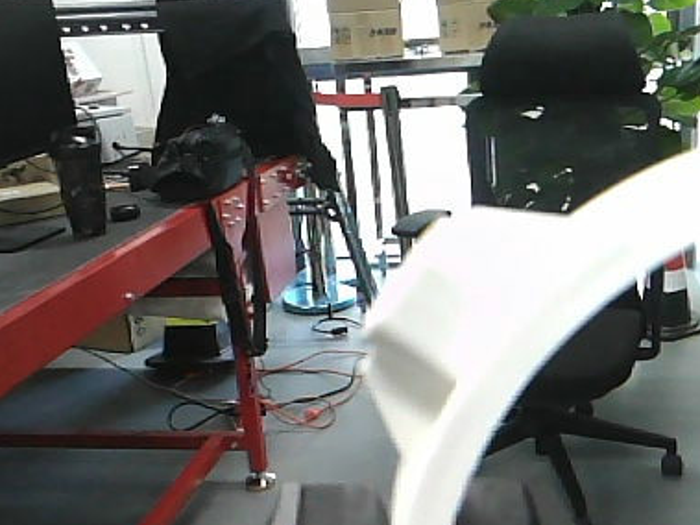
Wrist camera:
distance camera to point (447,13) (m) = 3.09
front-most of the coupling near (422,322), point (614,50) = coupling near (422,322)
farther item, point (407,54) vs point (141,464) = point (407,54)
point (614,54) z-depth (m) = 2.09
point (36,333) camera depth (m) = 1.43
lens-to-point (457,63) distance (m) = 3.10
